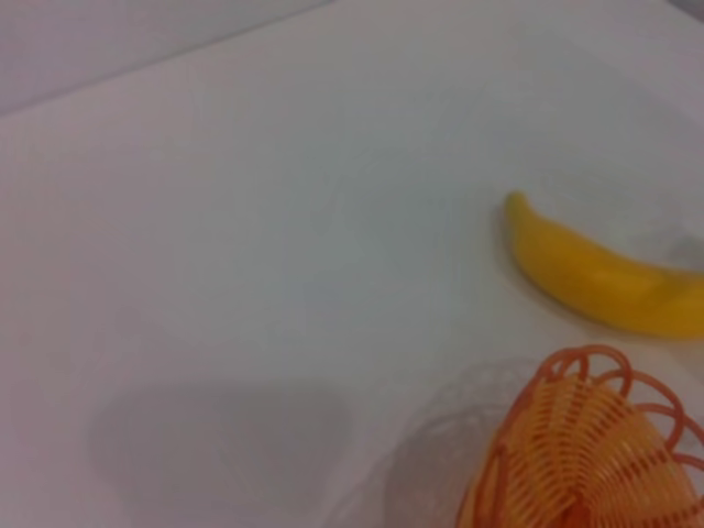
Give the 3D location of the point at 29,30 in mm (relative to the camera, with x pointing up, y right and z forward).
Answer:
(127, -169, 364)

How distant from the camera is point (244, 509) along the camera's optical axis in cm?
26.6

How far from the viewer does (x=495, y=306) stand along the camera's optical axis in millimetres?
377

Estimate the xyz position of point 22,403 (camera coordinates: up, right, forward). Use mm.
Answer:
(-55, -129, 272)

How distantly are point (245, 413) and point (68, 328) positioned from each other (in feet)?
0.29

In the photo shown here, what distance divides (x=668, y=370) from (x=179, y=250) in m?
0.28

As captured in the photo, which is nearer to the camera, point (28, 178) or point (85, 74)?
point (28, 178)

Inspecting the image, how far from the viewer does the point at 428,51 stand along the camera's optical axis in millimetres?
552

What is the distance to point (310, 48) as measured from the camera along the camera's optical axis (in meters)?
0.51

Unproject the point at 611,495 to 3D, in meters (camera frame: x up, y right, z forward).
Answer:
(-0.099, 0.116, 0.294)

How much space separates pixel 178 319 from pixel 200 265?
3.6cm

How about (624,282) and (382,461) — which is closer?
(382,461)

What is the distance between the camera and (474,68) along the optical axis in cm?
55.2

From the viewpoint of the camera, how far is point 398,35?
0.56 metres

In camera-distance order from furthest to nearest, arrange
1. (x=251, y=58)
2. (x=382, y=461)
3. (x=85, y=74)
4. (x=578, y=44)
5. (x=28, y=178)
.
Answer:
(x=578, y=44) > (x=251, y=58) > (x=85, y=74) > (x=28, y=178) > (x=382, y=461)

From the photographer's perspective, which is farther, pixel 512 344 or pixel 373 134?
pixel 373 134

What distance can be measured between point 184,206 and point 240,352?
0.324 ft

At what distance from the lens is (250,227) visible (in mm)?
370

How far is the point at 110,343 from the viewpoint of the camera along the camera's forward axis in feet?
0.98

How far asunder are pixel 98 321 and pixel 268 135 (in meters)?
0.17

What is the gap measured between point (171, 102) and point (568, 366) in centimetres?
28.4

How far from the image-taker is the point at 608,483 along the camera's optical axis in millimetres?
296

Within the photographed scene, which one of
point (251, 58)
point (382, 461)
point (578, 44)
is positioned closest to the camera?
point (382, 461)
